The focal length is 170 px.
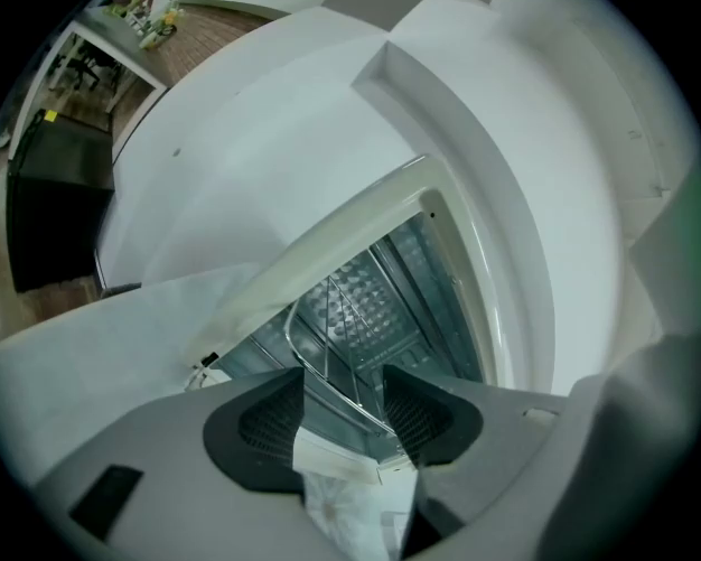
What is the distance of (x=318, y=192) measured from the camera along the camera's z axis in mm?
461

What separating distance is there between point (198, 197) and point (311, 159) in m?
0.414

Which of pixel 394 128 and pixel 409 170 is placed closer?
pixel 409 170

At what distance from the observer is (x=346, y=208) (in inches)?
3.34

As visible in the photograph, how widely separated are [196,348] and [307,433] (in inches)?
6.14

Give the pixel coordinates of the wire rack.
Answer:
(346, 302)

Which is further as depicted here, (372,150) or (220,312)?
(372,150)

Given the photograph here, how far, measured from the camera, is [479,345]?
133 mm

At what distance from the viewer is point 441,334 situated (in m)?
0.197

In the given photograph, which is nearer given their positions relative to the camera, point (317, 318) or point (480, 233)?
point (317, 318)

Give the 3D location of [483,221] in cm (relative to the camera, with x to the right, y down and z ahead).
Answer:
(46.9, -21.0, 49.4)

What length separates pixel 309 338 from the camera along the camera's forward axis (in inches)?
13.19

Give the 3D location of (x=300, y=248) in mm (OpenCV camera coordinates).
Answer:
(-27, -18, 88)

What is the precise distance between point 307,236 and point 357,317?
31.7 cm

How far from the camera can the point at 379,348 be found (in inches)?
16.23

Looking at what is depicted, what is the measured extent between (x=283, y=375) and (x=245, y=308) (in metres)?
0.048

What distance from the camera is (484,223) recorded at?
49.6 cm

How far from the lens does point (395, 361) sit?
0.388 metres
